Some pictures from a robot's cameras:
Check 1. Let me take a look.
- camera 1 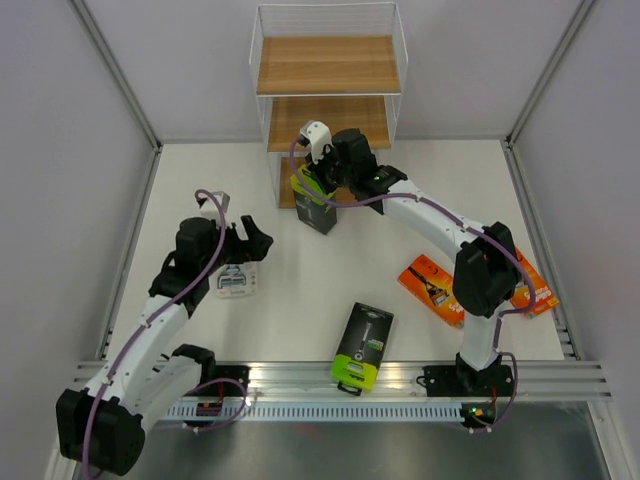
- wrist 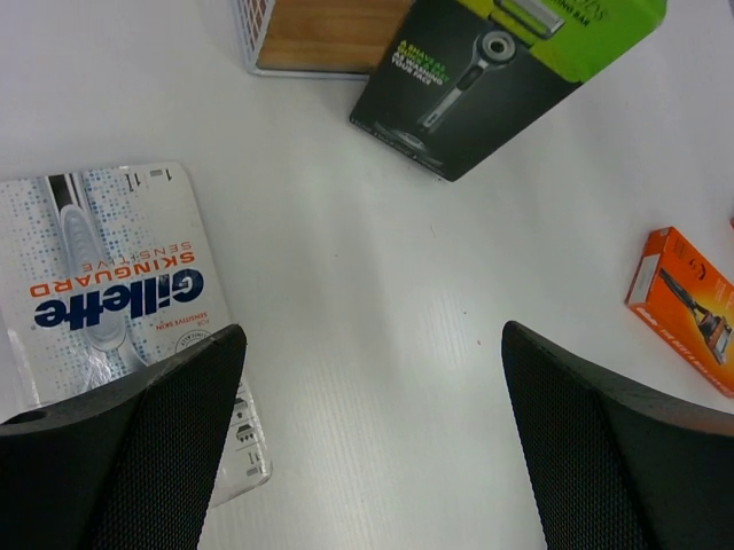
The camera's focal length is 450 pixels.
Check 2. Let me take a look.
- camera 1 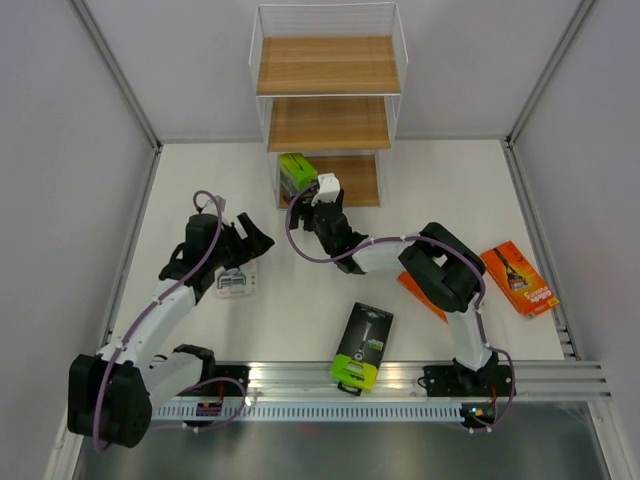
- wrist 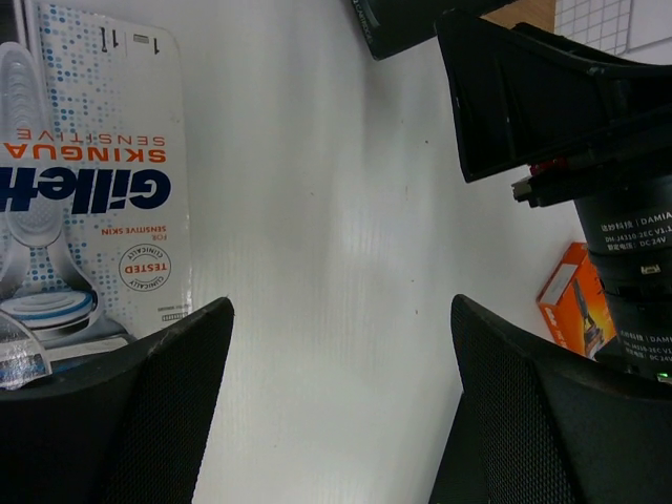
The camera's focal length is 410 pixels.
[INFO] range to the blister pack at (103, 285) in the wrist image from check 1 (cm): 24.3
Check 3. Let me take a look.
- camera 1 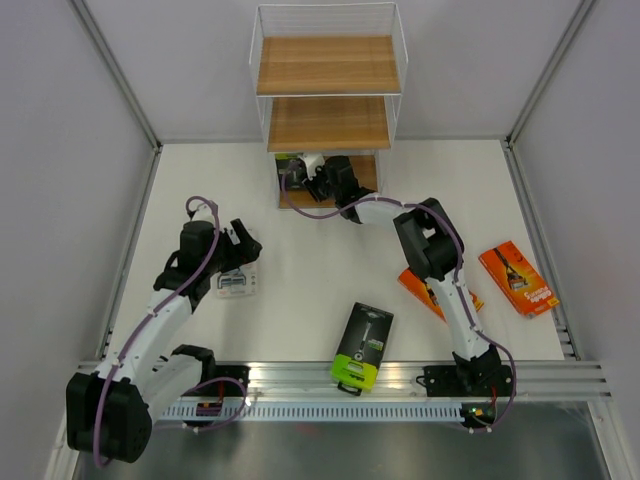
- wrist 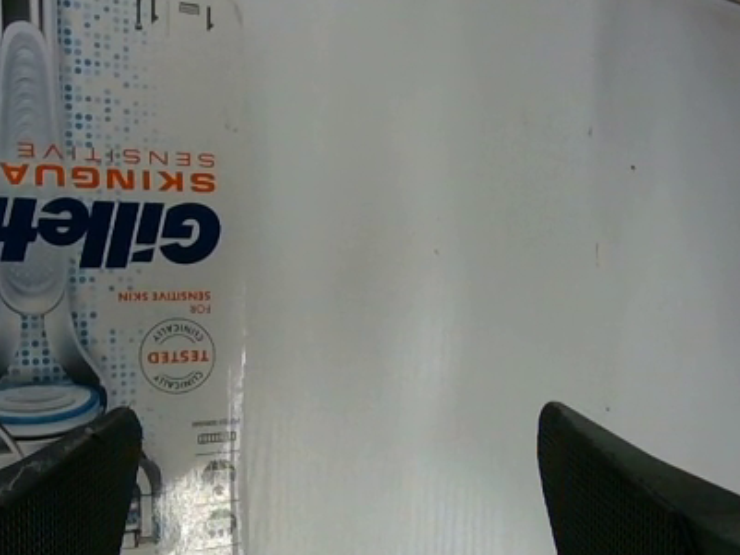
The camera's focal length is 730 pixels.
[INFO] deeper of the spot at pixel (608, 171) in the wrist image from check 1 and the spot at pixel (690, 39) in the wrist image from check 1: spot at pixel (690, 39) in the wrist image from check 1
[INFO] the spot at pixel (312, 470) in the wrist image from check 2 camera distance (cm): 29.0
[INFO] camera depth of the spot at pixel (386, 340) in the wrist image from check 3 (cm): 27.7
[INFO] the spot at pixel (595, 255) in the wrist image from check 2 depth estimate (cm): 20.4
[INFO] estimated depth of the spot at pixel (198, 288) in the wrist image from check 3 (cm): 22.4
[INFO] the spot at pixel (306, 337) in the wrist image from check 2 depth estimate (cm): 27.8
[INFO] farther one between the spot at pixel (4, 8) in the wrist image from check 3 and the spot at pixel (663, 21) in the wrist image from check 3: spot at pixel (663, 21) in the wrist image from check 3
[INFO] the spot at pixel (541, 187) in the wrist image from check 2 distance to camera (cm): 19.5
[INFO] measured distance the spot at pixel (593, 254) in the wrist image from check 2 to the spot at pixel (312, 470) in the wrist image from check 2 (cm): 22.9
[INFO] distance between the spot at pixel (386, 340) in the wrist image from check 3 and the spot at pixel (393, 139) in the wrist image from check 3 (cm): 7.7
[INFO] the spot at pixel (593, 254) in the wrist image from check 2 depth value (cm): 20.6
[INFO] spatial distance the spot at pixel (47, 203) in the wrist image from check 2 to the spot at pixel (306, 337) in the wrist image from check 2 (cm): 16.5
